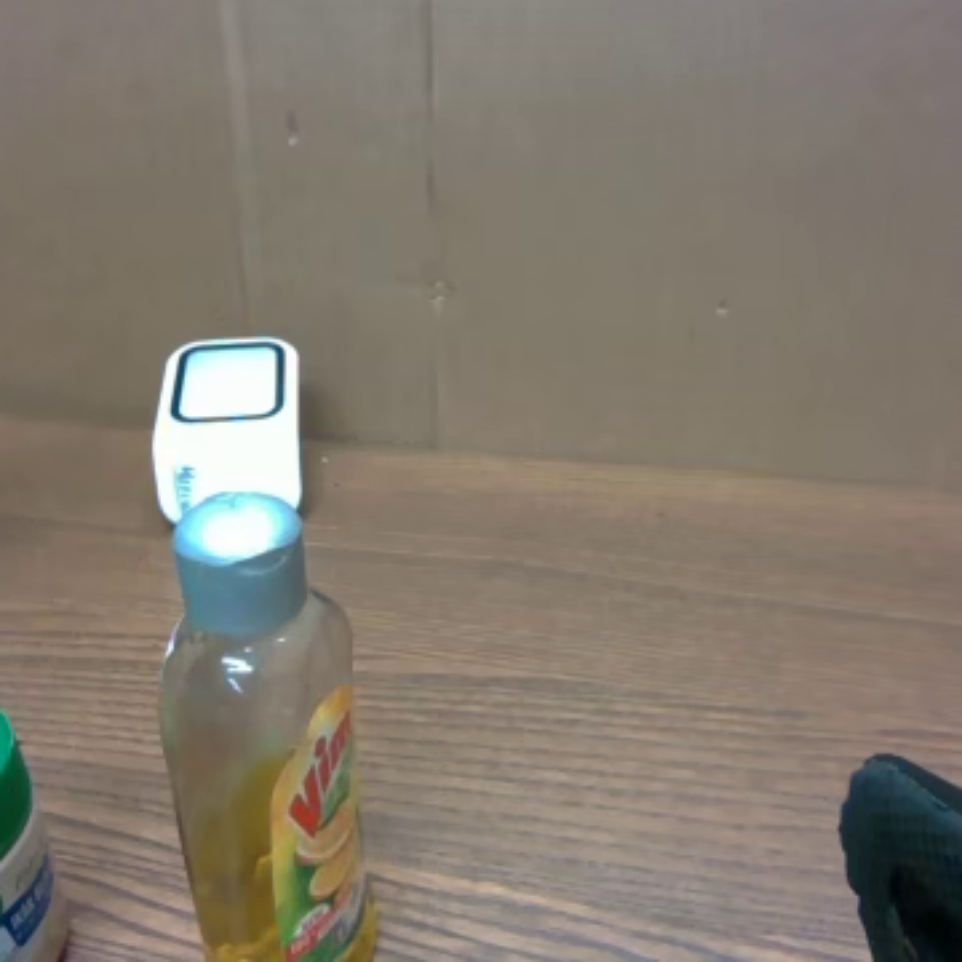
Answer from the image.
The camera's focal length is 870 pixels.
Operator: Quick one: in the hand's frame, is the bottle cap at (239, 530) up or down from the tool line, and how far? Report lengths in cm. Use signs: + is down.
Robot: 2.6
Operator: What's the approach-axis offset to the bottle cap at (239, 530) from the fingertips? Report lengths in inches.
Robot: 4.3
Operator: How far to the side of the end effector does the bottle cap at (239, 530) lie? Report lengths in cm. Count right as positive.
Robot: -4.6
